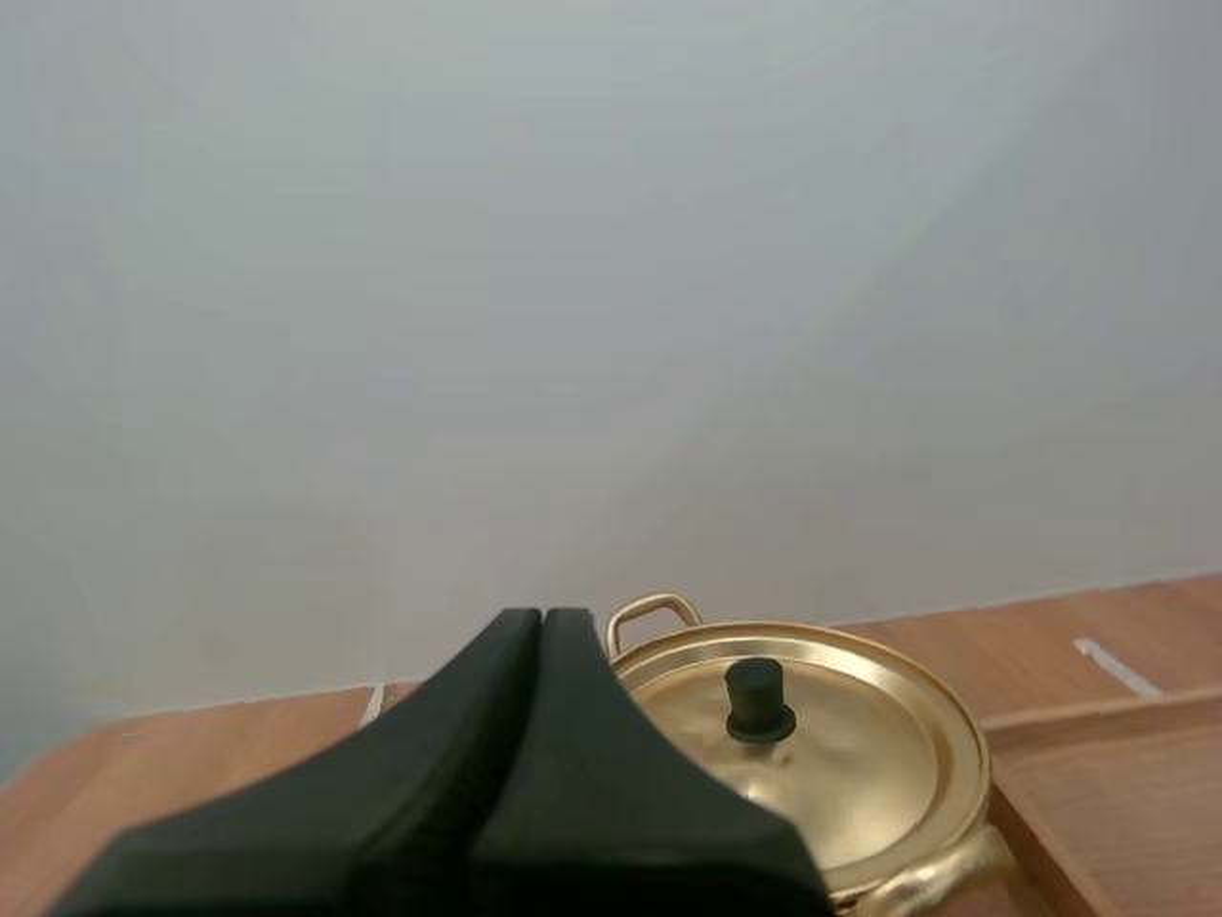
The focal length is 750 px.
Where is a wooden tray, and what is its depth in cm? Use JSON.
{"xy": [1104, 788], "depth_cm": 33.1}
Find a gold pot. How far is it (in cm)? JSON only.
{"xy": [871, 759], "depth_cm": 27.7}
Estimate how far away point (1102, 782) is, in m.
0.335
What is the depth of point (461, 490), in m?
0.473
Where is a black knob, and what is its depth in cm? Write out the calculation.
Location: (760, 717)
Endpoints: (760, 658), (760, 742)
Size in the image = 742 - 658 = 84 px
Real size ≈ 3.2 cm
Depth = focal length · real size / size in the image = 750 · 3.2 / 84 = 28.6 cm
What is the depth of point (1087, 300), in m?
0.464
